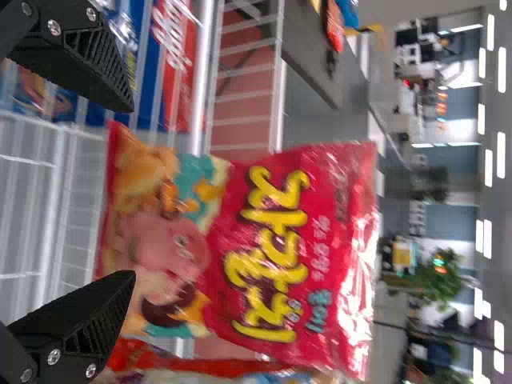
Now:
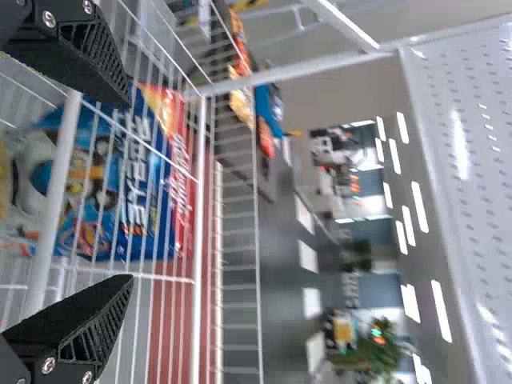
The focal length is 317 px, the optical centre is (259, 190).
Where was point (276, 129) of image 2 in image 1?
[348, 12]
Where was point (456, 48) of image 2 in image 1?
out of view
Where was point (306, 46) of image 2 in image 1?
out of view
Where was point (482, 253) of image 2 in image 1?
out of view
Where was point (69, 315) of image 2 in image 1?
on the gripper
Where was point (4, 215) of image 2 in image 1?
out of view
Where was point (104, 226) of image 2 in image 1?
hidden
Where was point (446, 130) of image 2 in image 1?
out of view
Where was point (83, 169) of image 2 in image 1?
out of view
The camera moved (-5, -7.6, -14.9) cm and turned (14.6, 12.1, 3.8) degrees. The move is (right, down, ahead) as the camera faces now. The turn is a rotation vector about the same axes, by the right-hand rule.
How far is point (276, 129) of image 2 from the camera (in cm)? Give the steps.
Same point in image 1: (348, 12)
Lens distortion: small
Corrected for the turn = (348, 12) rotated by (-14.6, -12.1, -3.8) degrees = (266, 108)
Disparity in y = 108 - 129 = -21 px
Pixels from centre = 108 - 190 = -82 px
Depth = (focal length × move down - pixels from centre × move ahead) / disparity = (317 × (-7.6) - (-82) × (-14.9)) / (-21) = (-2409.2 - 1221.8) / (-21) = -3631 / (-21) = 172.9 cm
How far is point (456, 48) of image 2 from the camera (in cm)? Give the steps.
Same point in image 1: out of view, so can't triangulate
Depth ≈ 45.2 cm
